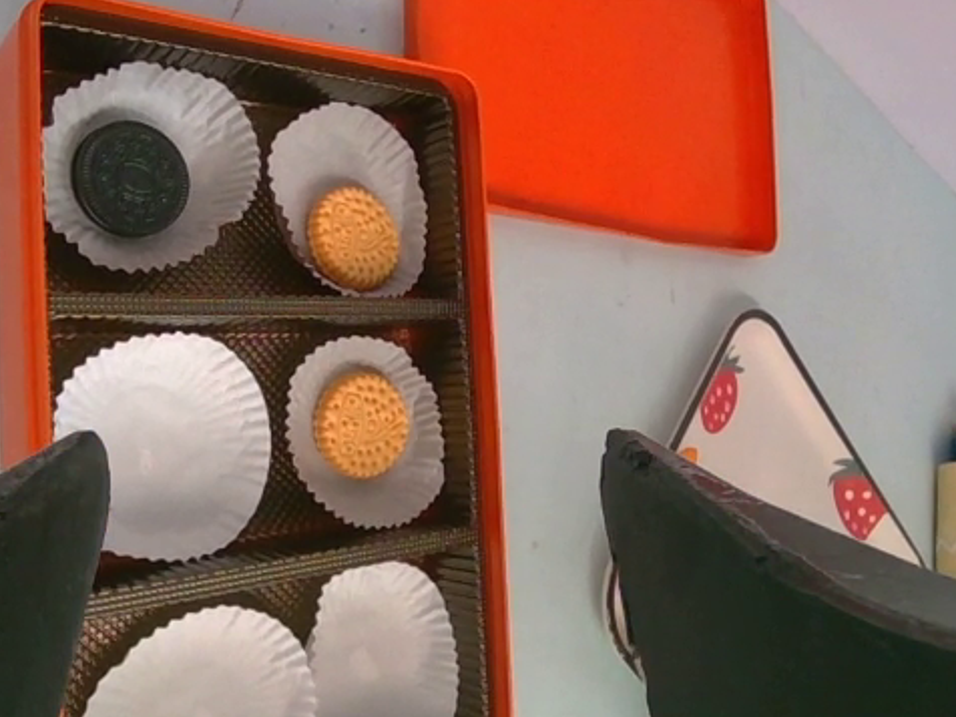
Toward the dark cookie, does the orange box seen at [141, 23] need to move up or down in the image? Return JSON. -> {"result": "down"}
Is the dark cookie less than 3 cm in width? Return JSON. -> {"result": false}
which way would the orange box seen at [141, 23] have to go, left or right, to be in the middle of the frame horizontally? Return JSON. -> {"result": "right"}
